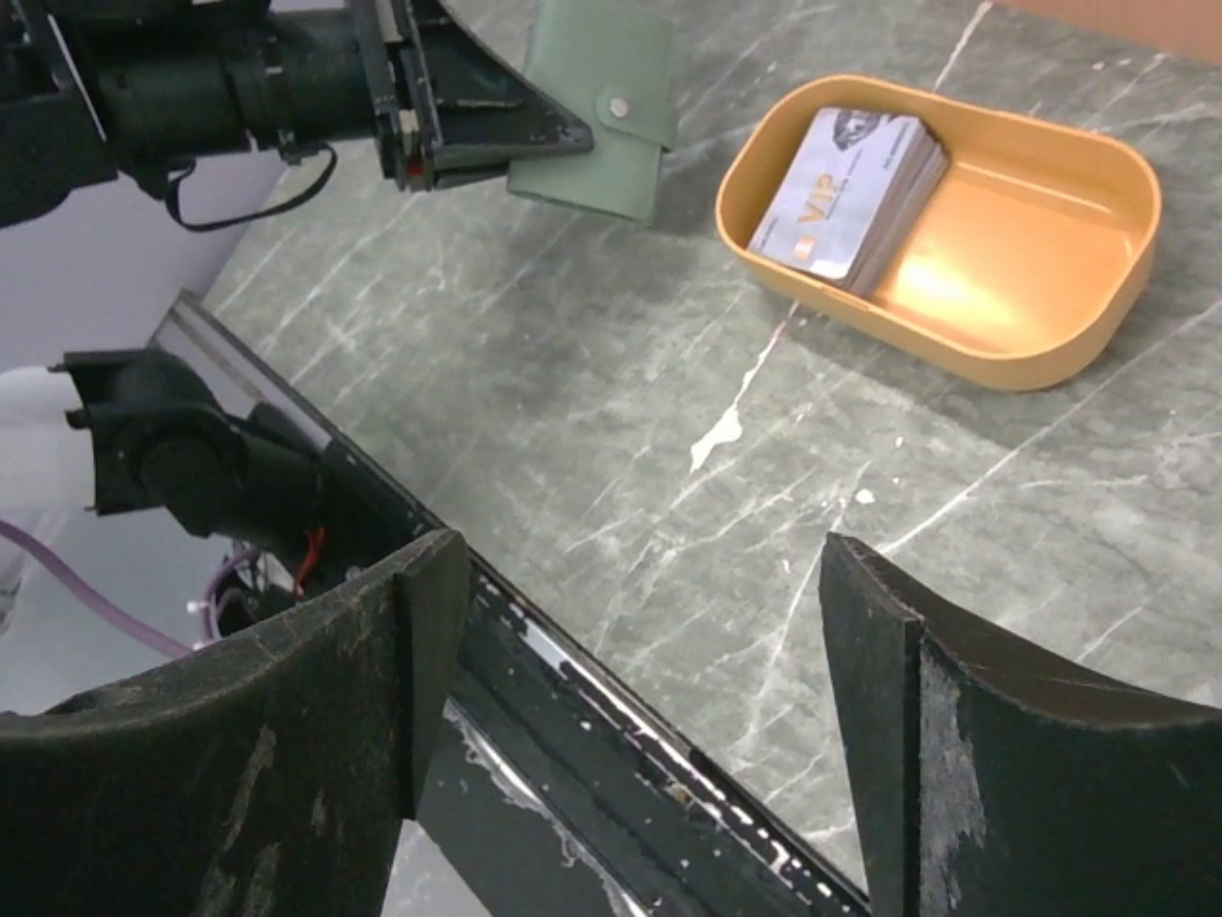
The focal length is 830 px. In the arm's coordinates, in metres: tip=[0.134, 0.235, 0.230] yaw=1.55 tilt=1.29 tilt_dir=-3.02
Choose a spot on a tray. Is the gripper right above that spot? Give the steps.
Tray: pixel (1014, 277)
Going straight down, the gripper lands at: (918, 685)
Error right in the picture ≈ 0.062 m
Error up in the picture ≈ 0.168 m
Picture right, in the arm's axes = (cos(yaw), sin(yaw)) = (cos(1.55), sin(1.55)) = (0.021, 1.000)
Picture up, in the arm's axes = (-sin(yaw), cos(yaw)) = (-1.000, 0.021)
Move = error right × picture right + error up × picture up = 0.062 × (0.021, 1.000) + 0.168 × (-1.000, 0.021) = (-0.167, 0.066) m
Goal = tip + move = (0.134, 0.235) + (-0.167, 0.066) = (-0.033, 0.301) m
Length of the move = √((-0.167)² + 0.066²) = 0.180 m
Lined up (within 0.02 m)? 0.180 ≥ 0.02, so no
